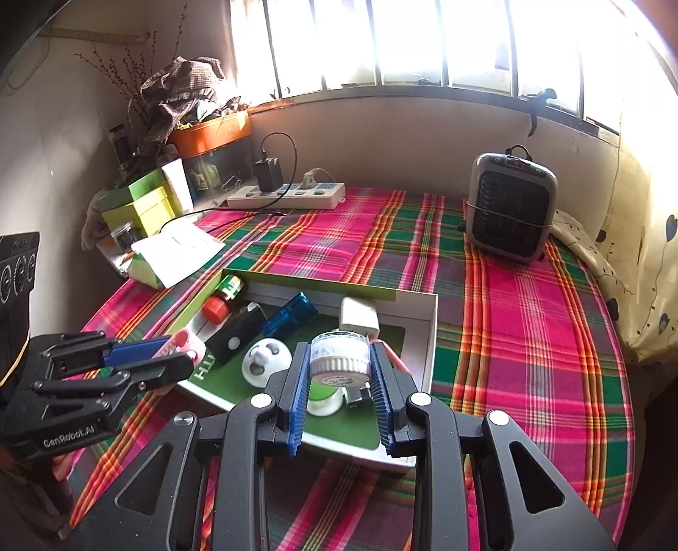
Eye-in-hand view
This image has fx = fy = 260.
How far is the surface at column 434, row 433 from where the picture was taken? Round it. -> 6 cm
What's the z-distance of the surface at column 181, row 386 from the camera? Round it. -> 18 cm
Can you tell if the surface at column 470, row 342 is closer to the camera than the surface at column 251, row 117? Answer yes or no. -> yes
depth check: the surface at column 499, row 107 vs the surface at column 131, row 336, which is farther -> the surface at column 499, row 107
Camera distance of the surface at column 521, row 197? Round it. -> 24 cm
